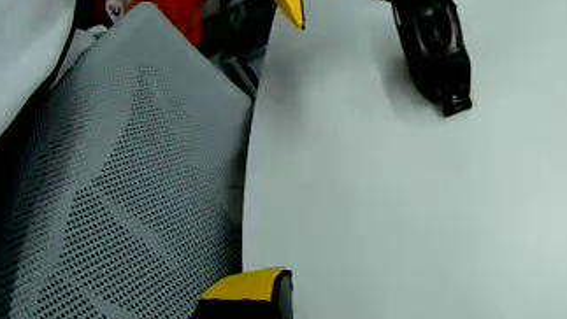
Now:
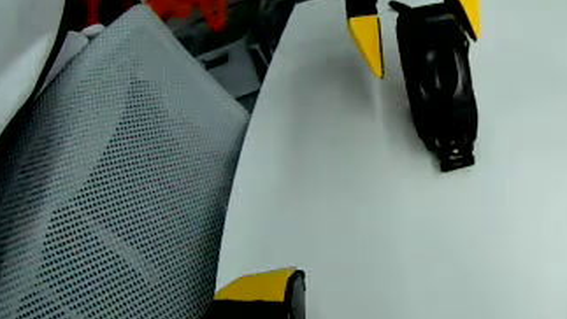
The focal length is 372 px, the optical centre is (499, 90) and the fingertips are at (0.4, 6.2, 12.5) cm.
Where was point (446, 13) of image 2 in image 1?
out of view
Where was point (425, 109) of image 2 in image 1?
[424, 64]
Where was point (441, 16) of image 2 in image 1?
out of view
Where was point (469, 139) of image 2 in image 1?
[465, 87]
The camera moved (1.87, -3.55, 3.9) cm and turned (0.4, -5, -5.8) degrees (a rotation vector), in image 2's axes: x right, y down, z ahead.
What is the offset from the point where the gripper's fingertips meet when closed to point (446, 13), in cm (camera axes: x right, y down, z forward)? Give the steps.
Match in image 1: out of view, so can't triangulate
Depth by eye ≈ 24.8 cm
Right of the camera ≈ -3.6 cm
Down from the camera ≈ -5.3 cm
From the fingertips = (right, down, depth) − fingertips = (-3.6, -5.3, 24.8) − (0.4, 6.2, 12.5) = (-4.0, -11.5, 12.3) cm
Between the fingers? no
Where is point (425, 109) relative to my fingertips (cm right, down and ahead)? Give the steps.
Match in image 1: (424, 64)
Lens distortion: small
Corrected for the turn = (424, 64) rotated by (-0.4, 5, 5.8) degrees = (460, 61)
Parallax in y = 61 − 109 = -48 px
Pixels from centre = 61 − 90 = -29 px
Depth = (focal length × move down − pixels from centre × move ahead) / parallax = (372 × (-3.55) − (-29) × 3.9) / (-48) = (-1320.6 − (-113.1)) / (-48) = -1207.5 / (-48) = 25.2 cm
Right of the camera = (x − centre x) × depth / focal length = (425 − 499) × 25.2 / 372 = -5.0 cm
Down from the camera = (y − centre y) × depth / focal length = (109 − 90) × 25.2 / 372 = 1.3 cm
From the fingertips = (right, down, depth) − fingertips = (-5.0, 1.3, 25.2) − (0.4, 6.2, 12.5) = (-5.4, -4.9, 12.7) cm
Between the fingers? no
